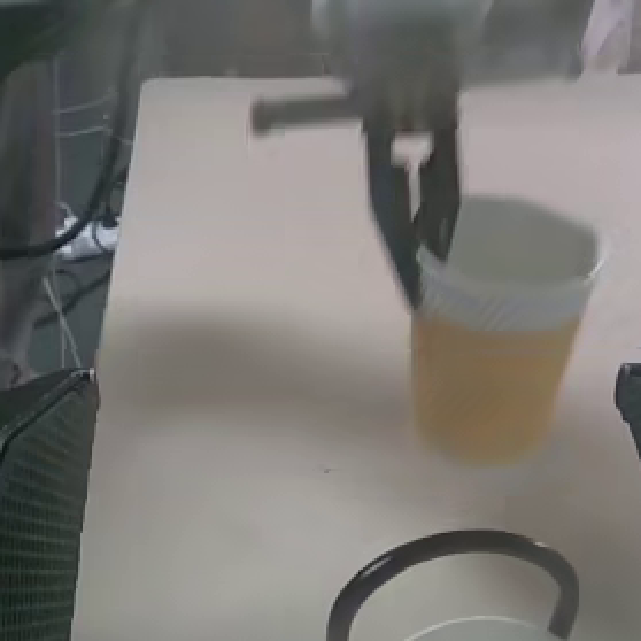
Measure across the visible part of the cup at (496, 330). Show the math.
Real size ≈ 5.9 cm
Edge pixels: (419, 306), (568, 354)
Apparent size = √((568 - 419)² + (354 - 306)²) = 157 px
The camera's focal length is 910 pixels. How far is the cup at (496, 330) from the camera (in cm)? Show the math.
Distance from the camera = focal length × real size / apparent size = 910 × 5.9 / 157 = 34.2 cm
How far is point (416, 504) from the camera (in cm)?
39.2
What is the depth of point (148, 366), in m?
0.47
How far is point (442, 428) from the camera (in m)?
0.38
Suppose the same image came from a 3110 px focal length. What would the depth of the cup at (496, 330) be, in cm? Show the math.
Distance from the camera = focal length × real size / apparent size = 3110 × 5.9 / 157 = 116.9 cm
